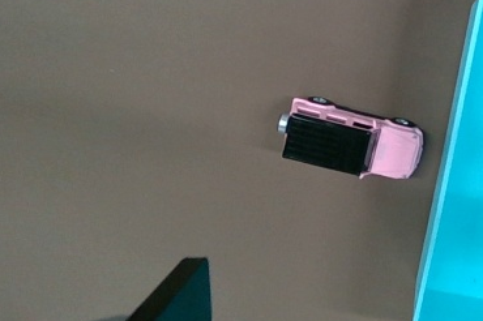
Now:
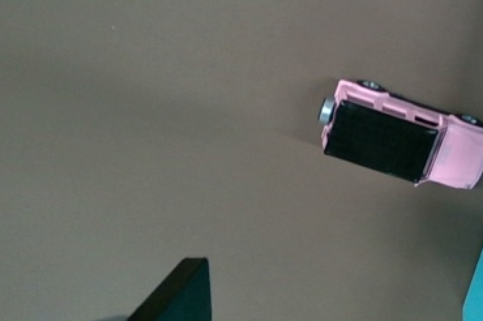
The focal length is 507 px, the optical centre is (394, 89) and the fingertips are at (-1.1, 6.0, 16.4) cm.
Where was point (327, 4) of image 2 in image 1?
[279, 38]
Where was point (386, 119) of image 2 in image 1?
[329, 126]
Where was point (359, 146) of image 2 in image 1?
[310, 149]
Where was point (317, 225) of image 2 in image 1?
[286, 218]
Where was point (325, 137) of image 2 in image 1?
[284, 144]
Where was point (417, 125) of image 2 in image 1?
[354, 129]
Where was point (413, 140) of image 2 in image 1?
[351, 141]
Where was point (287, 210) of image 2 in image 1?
[260, 208]
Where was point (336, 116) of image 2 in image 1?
[290, 127]
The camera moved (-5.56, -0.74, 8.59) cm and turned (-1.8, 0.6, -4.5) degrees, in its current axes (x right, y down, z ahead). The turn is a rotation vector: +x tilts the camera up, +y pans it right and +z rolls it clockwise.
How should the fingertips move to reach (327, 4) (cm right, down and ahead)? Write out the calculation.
Same point in image 1: (279, 38)
Lens distortion: small
With the camera's turn undone = (279, 38) rotated by (1.8, -0.6, 4.5) degrees = (278, 13)
Disparity in x = 278 - 327 = -49 px
Pixels from centre = 278 - 394 = -116 px
Depth = (focal length * move right - pixels from centre * move ahead) / disparity = (507 * (-5.56) - (-116) * 8.59) / (-49) = (-2818.92 - (-996.44)) / (-49) = -1822.48 / (-49) = 37.2 cm
Right of the camera = (x - centre x) * depth / focal length = (327 - 394) * 37.2 / 507 = -4.9 cm
Down from the camera = (y - centre y) * depth / focal length = (4 - 89) * 37.2 / 507 = -6.2 cm
From the fingertips = (right, down, depth) - fingertips = (-4.9, -6.2, 37.2) - (-1.1, 6.0, 16.4) = (-3.8, -12.2, 20.8) cm
Between the fingers? no
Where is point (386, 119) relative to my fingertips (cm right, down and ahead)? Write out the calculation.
Same point in image 1: (329, 126)
Lens distortion: small
With the camera's turn undone = (329, 126) rotated by (1.8, -0.6, 4.5) degrees = (322, 105)
Disparity in x = 322 - 386 = -64 px
Pixels from centre = 322 - 394 = -72 px
Depth = (focal length * move right - pixels from centre * move ahead) / disparity = (507 * (-5.56) - (-72) * 8.59) / (-64) = (-2818.92 - (-618.48)) / (-64) = -2200.44 / (-64) = 34.4 cm
Right of the camera = (x - centre x) * depth / focal length = (386 - 394) * 34.4 / 507 = -0.5 cm
Down from the camera = (y - centre y) * depth / focal length = (119 - 89) * 34.4 / 507 = 2.0 cm
From the fingertips = (right, down, depth) - fingertips = (-0.5, 2.0, 34.4) - (-1.1, 6.0, 16.4) = (0.6, -4.0, 18.0) cm
Between the fingers? no
